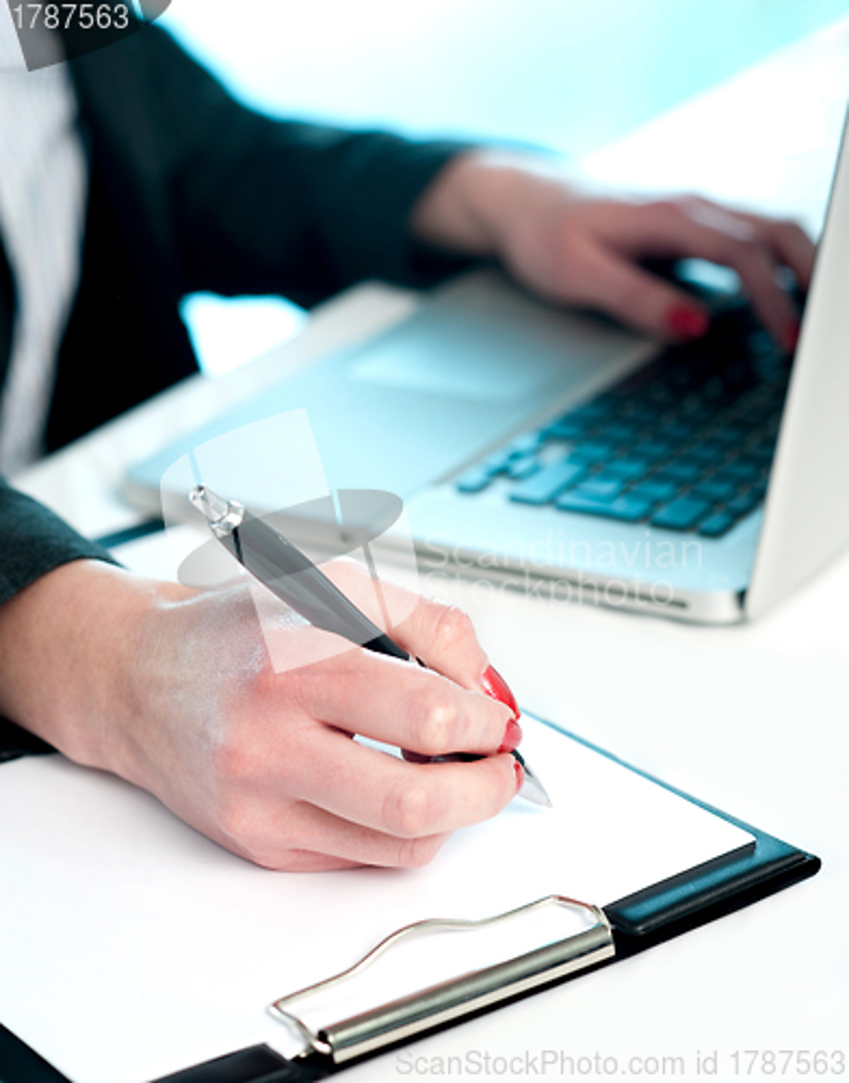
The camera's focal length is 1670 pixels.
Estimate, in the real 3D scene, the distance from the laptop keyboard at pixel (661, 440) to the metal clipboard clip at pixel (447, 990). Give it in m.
0.349
